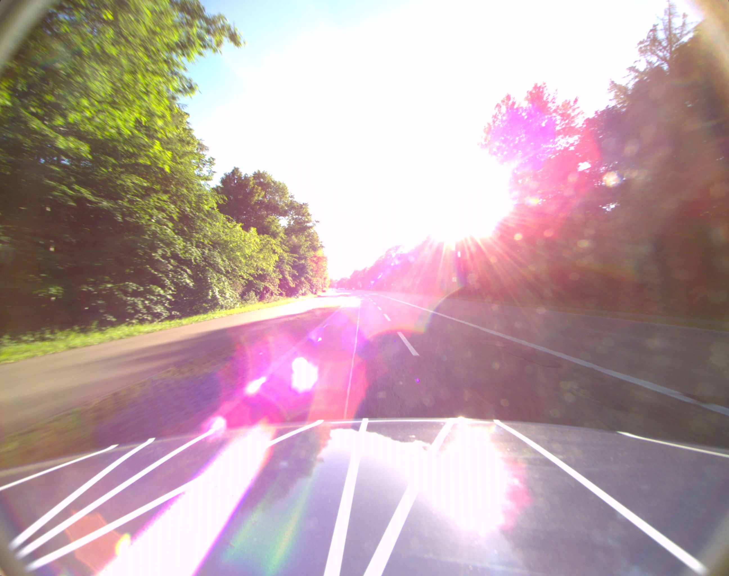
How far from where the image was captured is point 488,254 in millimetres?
24235

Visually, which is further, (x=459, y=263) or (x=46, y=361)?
(x=459, y=263)

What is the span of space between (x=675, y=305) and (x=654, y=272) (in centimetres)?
240

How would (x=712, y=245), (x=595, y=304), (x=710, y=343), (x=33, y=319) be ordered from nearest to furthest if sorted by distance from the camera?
(x=710, y=343) < (x=33, y=319) < (x=712, y=245) < (x=595, y=304)

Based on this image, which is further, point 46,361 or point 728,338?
point 728,338

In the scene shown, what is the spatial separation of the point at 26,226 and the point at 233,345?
7.30 metres

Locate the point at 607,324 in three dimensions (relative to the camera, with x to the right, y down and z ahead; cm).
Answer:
(916, 128, 971)

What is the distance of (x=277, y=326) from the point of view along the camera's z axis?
11.4 meters

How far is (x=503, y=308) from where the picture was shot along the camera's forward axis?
16.6 meters

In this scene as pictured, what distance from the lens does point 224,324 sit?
11.9 m

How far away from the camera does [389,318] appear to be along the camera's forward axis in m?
13.3

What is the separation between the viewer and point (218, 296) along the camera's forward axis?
573 inches

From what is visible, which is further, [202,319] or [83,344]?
[202,319]

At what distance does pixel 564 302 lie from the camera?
2002 centimetres

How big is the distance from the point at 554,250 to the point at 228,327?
23.8 meters

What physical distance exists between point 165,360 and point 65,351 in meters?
3.18

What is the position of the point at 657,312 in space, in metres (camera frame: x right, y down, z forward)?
(15.44, 1.13, 13.57)

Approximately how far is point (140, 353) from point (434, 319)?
10868mm

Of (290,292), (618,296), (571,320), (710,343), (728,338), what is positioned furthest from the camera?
(290,292)

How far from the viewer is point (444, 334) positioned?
342 inches

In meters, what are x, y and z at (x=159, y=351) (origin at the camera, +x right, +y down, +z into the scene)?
(-5.63, 1.65, 6.99)

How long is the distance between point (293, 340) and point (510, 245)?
18.9m

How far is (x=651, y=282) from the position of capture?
50.5 feet
